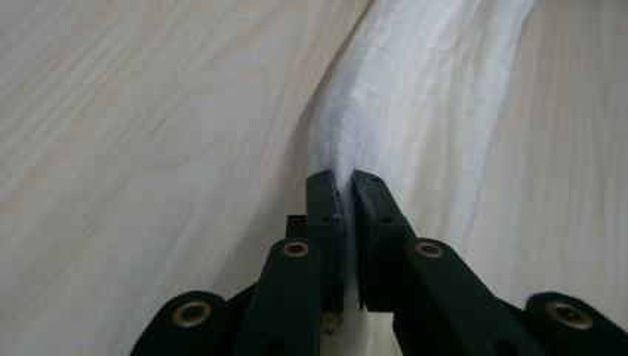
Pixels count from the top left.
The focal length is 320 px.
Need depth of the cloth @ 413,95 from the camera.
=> 14.5 cm
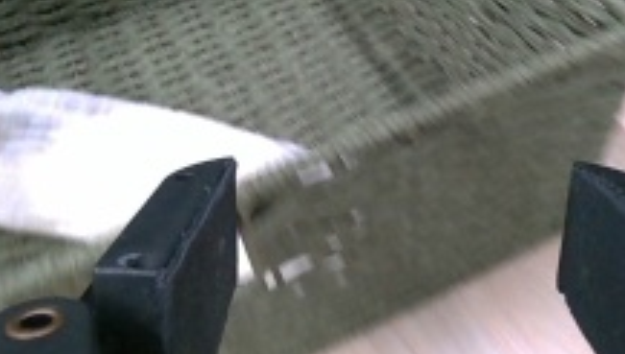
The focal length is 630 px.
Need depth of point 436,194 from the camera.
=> 21.6 cm
